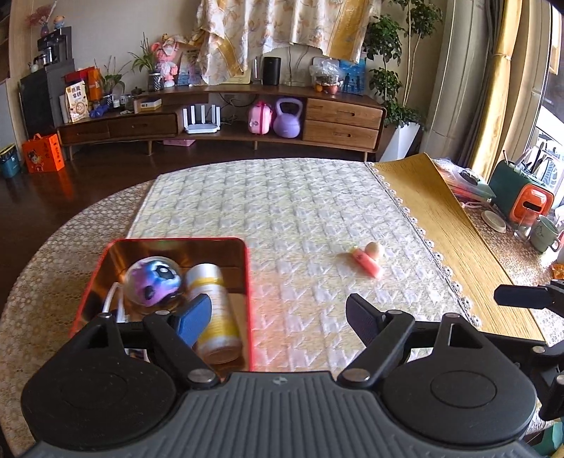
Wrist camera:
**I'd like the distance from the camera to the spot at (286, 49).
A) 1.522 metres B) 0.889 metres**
A

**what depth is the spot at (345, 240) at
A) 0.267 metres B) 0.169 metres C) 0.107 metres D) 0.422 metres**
D

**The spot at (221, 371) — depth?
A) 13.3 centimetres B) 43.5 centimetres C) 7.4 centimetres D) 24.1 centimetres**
D

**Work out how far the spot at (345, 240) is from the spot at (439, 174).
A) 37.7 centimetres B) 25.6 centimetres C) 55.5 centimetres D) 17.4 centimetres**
A

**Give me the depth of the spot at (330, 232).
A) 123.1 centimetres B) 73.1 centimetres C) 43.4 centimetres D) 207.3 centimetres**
C

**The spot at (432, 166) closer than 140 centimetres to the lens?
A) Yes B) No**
A

